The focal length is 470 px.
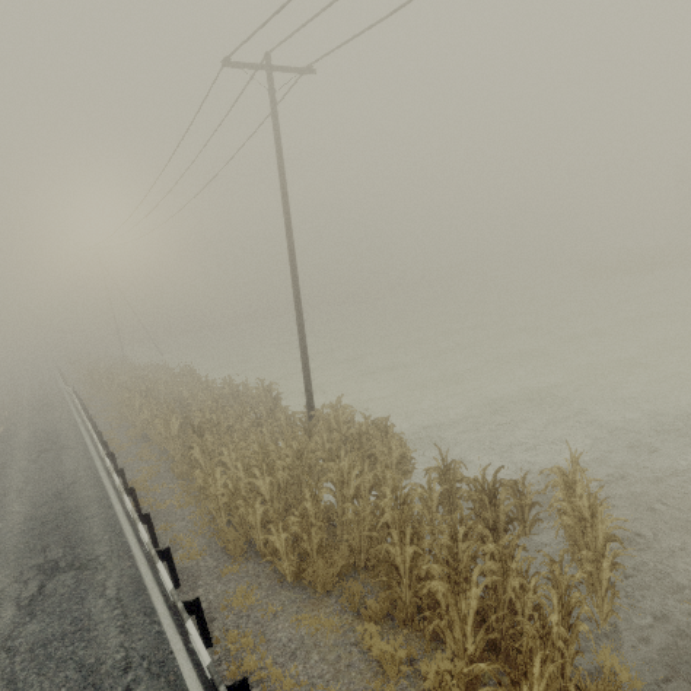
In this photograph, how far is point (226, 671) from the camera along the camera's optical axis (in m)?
6.58

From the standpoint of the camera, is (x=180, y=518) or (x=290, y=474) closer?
(x=290, y=474)

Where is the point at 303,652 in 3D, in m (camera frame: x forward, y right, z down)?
(6.85, -0.64, 4.74)

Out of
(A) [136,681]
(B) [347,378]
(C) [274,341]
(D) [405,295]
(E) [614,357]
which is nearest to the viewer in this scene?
(A) [136,681]

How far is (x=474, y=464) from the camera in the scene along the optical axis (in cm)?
1284

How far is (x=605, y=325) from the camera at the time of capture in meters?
29.4

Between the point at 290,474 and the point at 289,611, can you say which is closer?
the point at 289,611

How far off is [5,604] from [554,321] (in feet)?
110

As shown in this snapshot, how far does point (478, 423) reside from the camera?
52.4ft

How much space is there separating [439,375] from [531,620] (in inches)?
709

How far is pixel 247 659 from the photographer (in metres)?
6.66

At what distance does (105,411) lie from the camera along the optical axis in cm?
2661

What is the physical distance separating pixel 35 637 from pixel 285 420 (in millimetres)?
8527

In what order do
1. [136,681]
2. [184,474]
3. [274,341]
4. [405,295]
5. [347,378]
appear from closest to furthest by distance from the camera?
[136,681], [184,474], [347,378], [274,341], [405,295]

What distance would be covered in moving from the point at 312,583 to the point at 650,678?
511cm

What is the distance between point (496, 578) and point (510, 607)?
2.34 ft

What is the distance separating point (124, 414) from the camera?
79.6 ft

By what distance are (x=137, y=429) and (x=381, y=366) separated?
569 inches

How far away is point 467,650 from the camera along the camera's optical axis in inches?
236

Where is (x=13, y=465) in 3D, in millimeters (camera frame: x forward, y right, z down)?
(18230, -13269, 4879)

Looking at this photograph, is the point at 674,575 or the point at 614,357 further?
the point at 614,357

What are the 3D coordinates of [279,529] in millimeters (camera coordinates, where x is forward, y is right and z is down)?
(8370, -1225, 3431)
